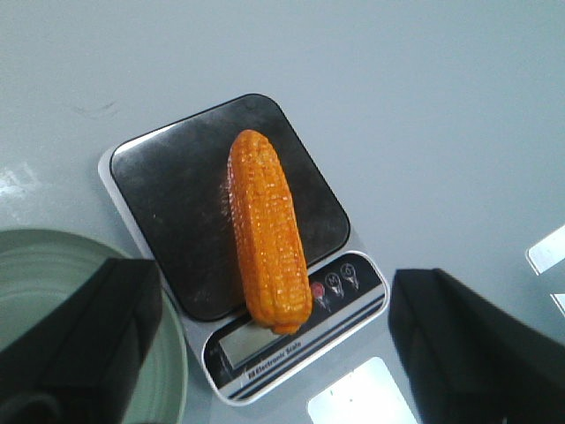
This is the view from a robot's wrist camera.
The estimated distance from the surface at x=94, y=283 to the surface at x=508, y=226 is 39.7 centimetres.
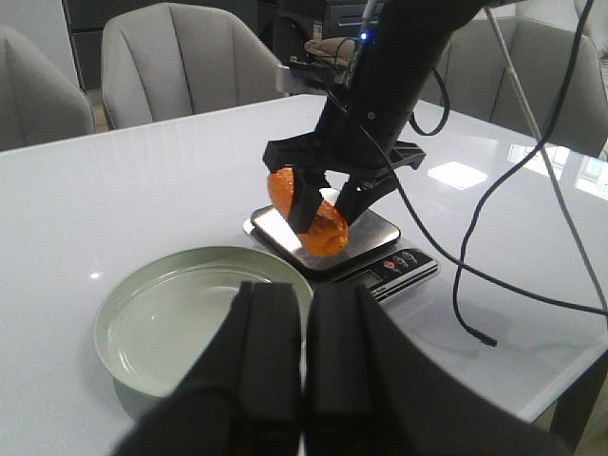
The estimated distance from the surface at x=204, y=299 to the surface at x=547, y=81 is 100.6 centimetres.
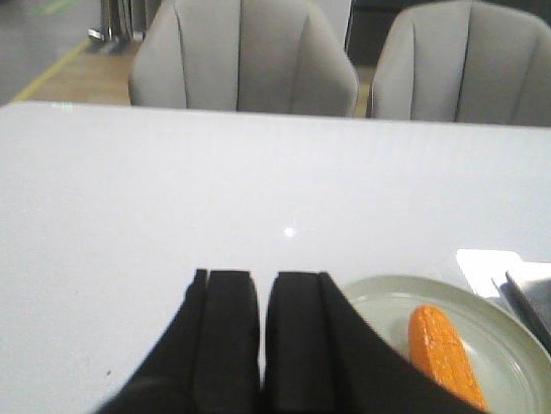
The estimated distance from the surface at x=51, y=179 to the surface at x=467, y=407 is 65.6 centimetres.
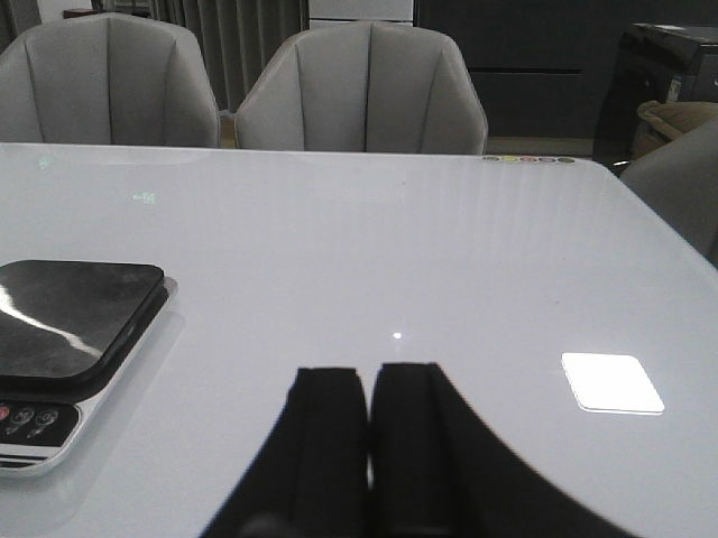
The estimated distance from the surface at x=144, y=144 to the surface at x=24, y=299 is 80.3 centimetres.
